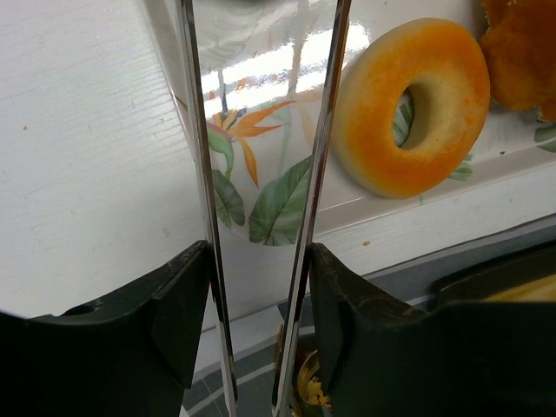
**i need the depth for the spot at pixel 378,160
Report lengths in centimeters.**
18.6 centimeters.

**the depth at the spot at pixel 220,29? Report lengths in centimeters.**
19.8 centimeters.

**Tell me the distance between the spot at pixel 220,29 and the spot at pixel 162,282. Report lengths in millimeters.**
162 millimeters.

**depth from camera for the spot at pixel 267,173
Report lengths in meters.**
0.219 meters.

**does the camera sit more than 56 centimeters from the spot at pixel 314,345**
Nope.

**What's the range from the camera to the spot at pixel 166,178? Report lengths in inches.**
8.6 inches.

